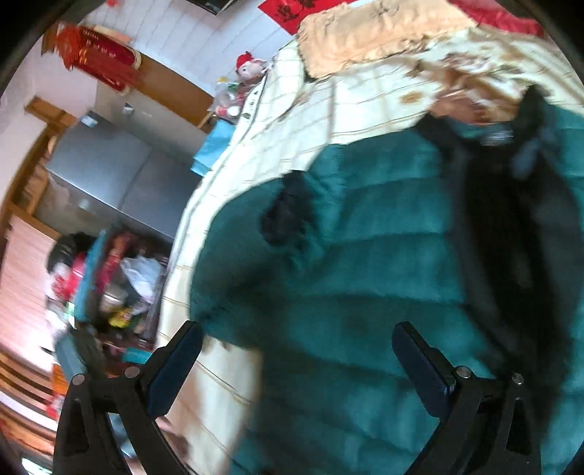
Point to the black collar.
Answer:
[504, 139]

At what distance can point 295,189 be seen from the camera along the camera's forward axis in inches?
8.55

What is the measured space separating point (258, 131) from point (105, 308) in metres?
1.45

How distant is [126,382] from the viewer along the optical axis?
53 millimetres

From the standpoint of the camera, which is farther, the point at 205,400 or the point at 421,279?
the point at 205,400

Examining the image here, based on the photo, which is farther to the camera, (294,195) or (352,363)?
(294,195)

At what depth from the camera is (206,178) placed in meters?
0.64

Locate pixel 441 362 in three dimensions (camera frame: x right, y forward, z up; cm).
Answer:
(5.7, 6.6, -4.0)

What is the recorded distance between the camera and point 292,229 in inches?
8.14

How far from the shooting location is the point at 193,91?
3.344 feet

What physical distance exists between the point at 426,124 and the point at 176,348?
256mm

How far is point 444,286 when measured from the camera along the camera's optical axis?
0.383 feet

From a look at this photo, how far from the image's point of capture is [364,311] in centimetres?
14.9

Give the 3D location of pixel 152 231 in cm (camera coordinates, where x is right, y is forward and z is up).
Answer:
(-93.3, 126.8, 18.4)

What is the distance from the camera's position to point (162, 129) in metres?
1.34

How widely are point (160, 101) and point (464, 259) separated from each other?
1798 millimetres

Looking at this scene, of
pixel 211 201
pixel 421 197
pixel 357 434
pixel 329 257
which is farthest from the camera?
pixel 211 201

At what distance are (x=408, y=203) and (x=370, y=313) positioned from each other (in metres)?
0.09
